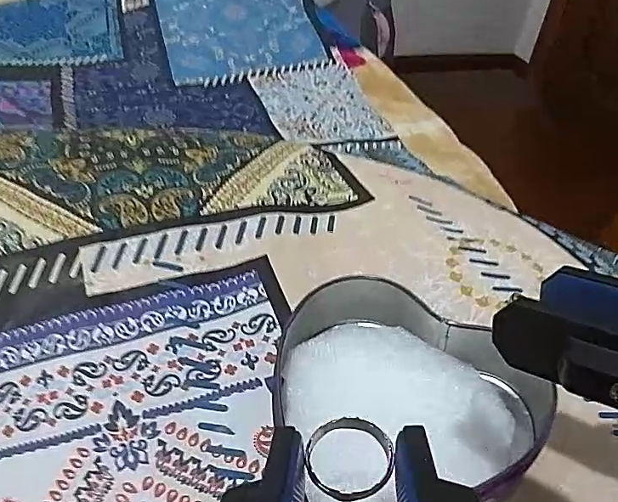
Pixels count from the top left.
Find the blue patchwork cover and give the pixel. (54, 292)
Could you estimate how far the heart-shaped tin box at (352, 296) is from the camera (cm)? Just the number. 20.2
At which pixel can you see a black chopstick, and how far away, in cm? Not in the image.
